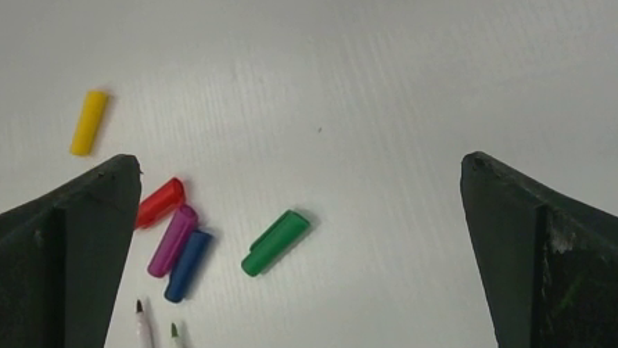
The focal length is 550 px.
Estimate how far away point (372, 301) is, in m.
0.26
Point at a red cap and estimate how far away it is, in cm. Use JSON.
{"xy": [169, 197], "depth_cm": 30.3}
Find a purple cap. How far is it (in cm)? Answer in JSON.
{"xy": [184, 221], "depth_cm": 29.5}
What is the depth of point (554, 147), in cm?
24.0
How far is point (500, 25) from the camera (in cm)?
25.6
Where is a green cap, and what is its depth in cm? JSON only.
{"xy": [291, 225], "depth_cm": 27.1}
